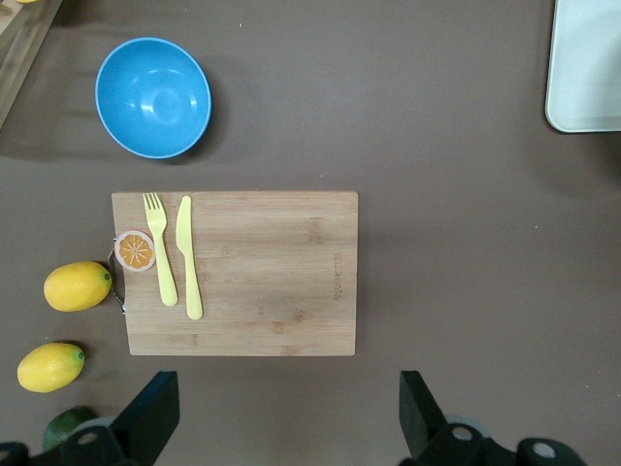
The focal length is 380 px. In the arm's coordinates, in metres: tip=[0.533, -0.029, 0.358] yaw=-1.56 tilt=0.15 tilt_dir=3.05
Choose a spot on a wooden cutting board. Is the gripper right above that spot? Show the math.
Wooden cutting board: at (277, 251)
Spot straight below the gripper: (309, 221)
Gap right in the picture ≈ -0.044 m
Gap up in the picture ≈ -0.041 m
Picture right, in the arm's axes = (cos(yaw), sin(yaw)) = (cos(-1.56), sin(-1.56)) = (0.011, -1.000)
Picture up, in the arm's axes = (-sin(yaw), cos(yaw)) = (1.000, 0.011)
Move = gap right · picture right + gap up · picture up = -0.044 · (0.011, -1.000) + (-0.041) · (1.000, 0.011) = (-0.041, 0.044) m
Goal = tip + move = (0.533, -0.029) + (-0.041, 0.044) = (0.492, 0.015) m
Length of the move = √((-0.041)² + 0.044²) = 0.060 m
Lined up (within 0.02 m)? 0.060 ≥ 0.02, so no
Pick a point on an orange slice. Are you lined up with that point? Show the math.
Orange slice: at (134, 249)
Spot straight below the gripper: (309, 221)
Gap right in the picture ≈ -0.238 m
Gap up in the picture ≈ -0.032 m
Picture right, in the arm's axes = (cos(yaw), sin(yaw)) = (cos(-1.56), sin(-1.56)) = (0.011, -1.000)
Picture up, in the arm's axes = (-sin(yaw), cos(yaw)) = (1.000, 0.011)
Move = gap right · picture right + gap up · picture up = -0.238 · (0.011, -1.000) + (-0.032) · (1.000, 0.011) = (-0.035, 0.238) m
Goal = tip + move = (0.533, -0.029) + (-0.035, 0.238) = (0.498, 0.209) m
Length of the move = √((-0.035)² + 0.238²) = 0.241 m
Lined up (within 0.02 m)? 0.241 ≥ 0.02, so no
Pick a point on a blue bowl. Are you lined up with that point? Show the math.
Blue bowl: at (151, 87)
Spot straight below the gripper: (309, 221)
Gap right in the picture ≈ -0.192 m
Gap up in the picture ≈ 0.175 m
Picture right, in the arm's axes = (cos(yaw), sin(yaw)) = (cos(-1.56), sin(-1.56)) = (0.011, -1.000)
Picture up, in the arm's axes = (-sin(yaw), cos(yaw)) = (1.000, 0.011)
Move = gap right · picture right + gap up · picture up = -0.192 · (0.011, -1.000) + 0.175 · (1.000, 0.011) = (0.173, 0.194) m
Goal = tip + move = (0.533, -0.029) + (0.173, 0.194) = (0.706, 0.165) m
Length of the move = √(0.173² + 0.194²) = 0.260 m
Lined up (within 0.02 m)? 0.260 ≥ 0.02, so no
